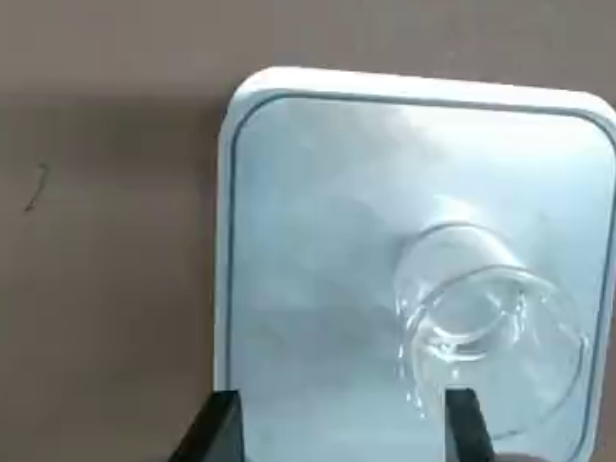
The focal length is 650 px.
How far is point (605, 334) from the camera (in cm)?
23.9
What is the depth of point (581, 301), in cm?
23.7
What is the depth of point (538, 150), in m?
0.23
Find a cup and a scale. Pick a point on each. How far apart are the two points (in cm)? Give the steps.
Cup: pixel (490, 324), depth: about 23.8 cm
Scale: pixel (347, 168), depth: about 22.3 cm
Difference across the image: about 7.7 cm
Depth difference = 23.8 - 22.3 = 1.5 cm
Distance = sqrt(difference across the image^2 + depth difference^2) = sqrt(7.7^2 + 1.5^2) = 7.8 cm
